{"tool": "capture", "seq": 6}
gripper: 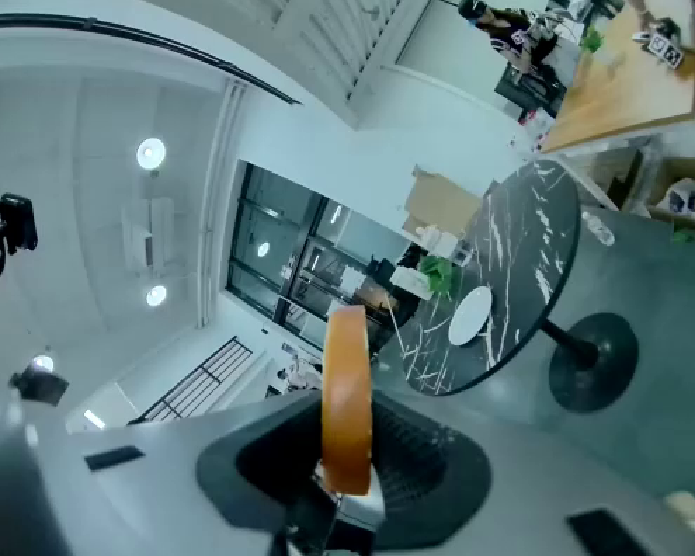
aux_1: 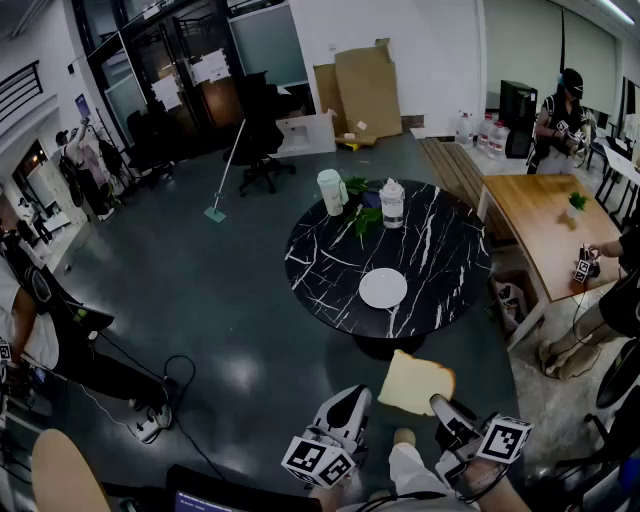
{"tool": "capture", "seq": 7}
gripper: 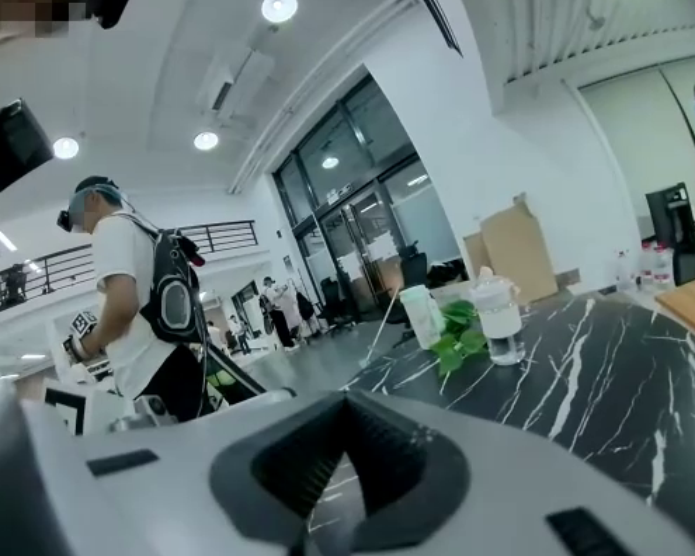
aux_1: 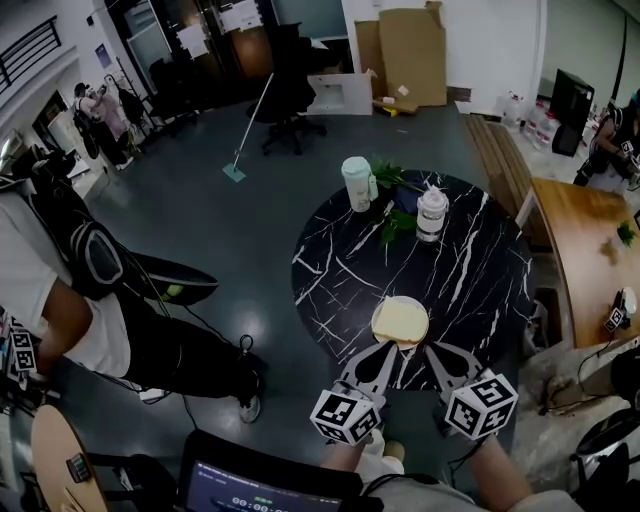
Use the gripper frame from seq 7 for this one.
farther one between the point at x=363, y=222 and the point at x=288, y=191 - the point at x=288, y=191
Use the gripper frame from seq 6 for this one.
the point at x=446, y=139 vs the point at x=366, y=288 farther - the point at x=366, y=288
